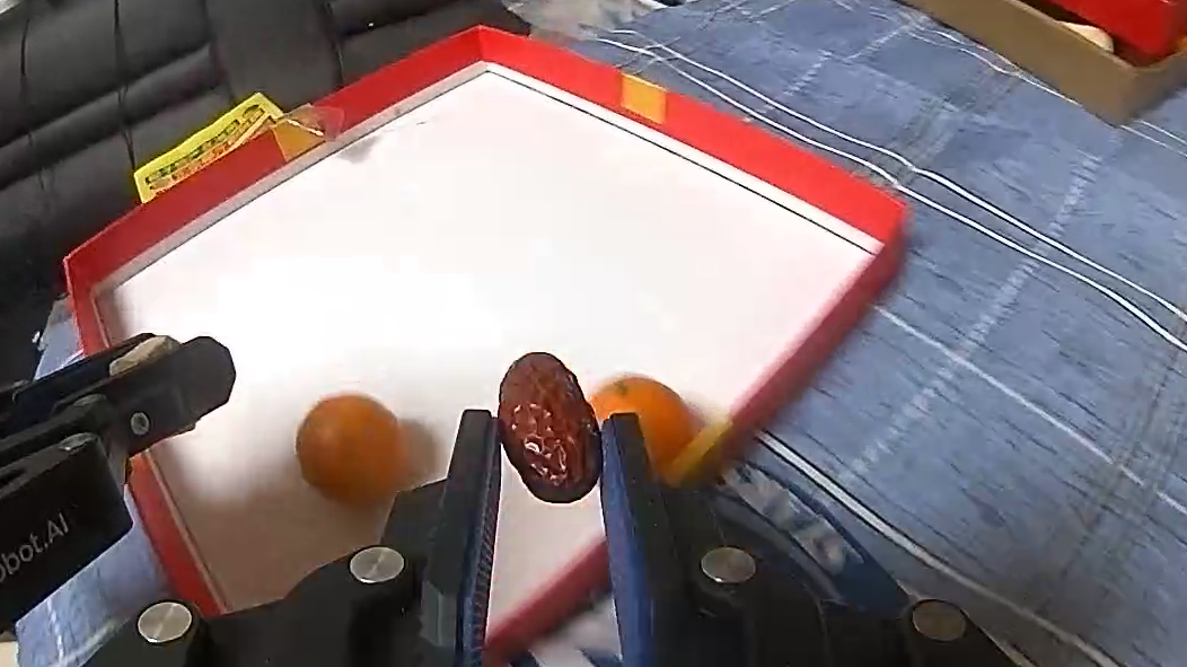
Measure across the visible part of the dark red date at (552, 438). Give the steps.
Actual span ≈ 2.7 cm
Edges: (514, 363), (582, 497)
Span in the image = √((582 - 514)² + (497 - 363)²) = 150 px
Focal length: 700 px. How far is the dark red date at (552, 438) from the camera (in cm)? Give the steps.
Distance from the camera = focal length × actual span / span in the image = 700 × 2.7 / 150 = 12.6 cm
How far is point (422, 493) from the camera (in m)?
0.10
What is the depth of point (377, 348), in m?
0.24
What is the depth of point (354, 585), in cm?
7.3
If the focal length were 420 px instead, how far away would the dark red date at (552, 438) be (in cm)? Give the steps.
Distance from the camera = focal length × actual span / span in the image = 420 × 2.7 / 150 = 7.6 cm
